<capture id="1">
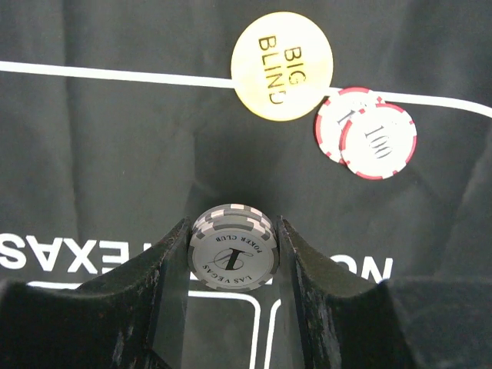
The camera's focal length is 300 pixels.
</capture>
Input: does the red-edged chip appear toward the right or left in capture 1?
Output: right
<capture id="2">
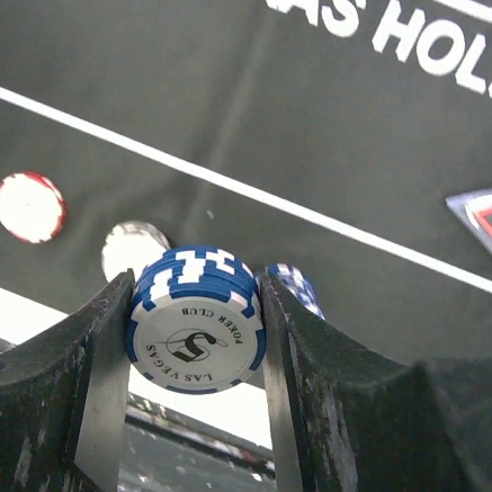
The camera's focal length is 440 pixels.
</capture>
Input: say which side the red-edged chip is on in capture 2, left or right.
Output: left
